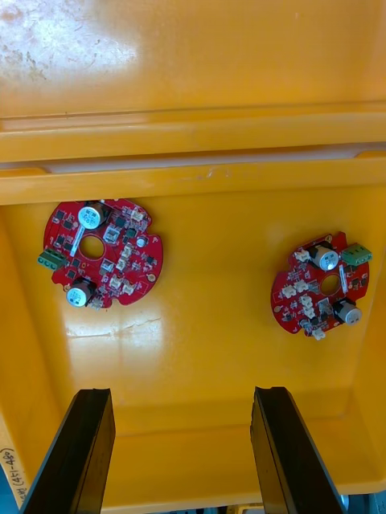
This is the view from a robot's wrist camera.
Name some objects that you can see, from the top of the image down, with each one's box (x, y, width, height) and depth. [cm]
yellow plastic bin: [0, 0, 386, 514], 29.9 cm
red circuit board: [43, 199, 120, 110], 22.9 cm
red circuit board: [271, 232, 98, 105], 26.7 cm

